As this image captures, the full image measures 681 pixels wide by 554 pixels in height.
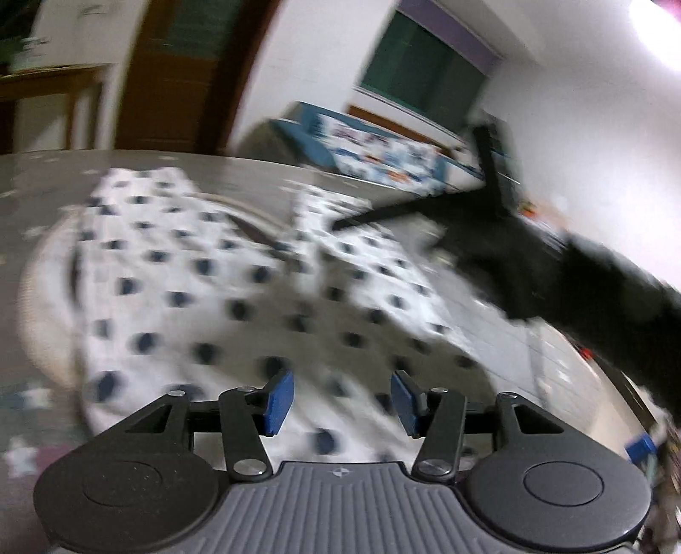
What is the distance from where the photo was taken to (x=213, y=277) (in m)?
0.247

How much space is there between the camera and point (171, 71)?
153.7cm

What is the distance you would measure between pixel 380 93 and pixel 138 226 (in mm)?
3298

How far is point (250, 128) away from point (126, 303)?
7.238 feet

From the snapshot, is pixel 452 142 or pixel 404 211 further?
pixel 452 142

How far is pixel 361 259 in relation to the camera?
37.7 centimetres

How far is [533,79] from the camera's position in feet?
8.053

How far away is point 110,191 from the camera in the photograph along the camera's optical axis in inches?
10.96

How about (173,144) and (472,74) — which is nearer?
(173,144)

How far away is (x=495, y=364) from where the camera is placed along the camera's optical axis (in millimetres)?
323

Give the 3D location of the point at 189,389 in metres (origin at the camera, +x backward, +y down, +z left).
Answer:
(-0.164, 0.051, 0.089)

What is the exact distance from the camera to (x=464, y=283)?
460mm

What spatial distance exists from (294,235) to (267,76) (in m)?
2.041

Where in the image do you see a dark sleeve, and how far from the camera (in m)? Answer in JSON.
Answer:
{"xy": [596, 294], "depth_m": 0.208}

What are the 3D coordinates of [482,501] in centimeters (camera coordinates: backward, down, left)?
(-4.6, 3.7, -2.6)

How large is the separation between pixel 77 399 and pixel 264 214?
31.5 centimetres

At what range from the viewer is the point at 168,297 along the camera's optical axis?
8.27 inches

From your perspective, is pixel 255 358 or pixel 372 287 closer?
pixel 255 358
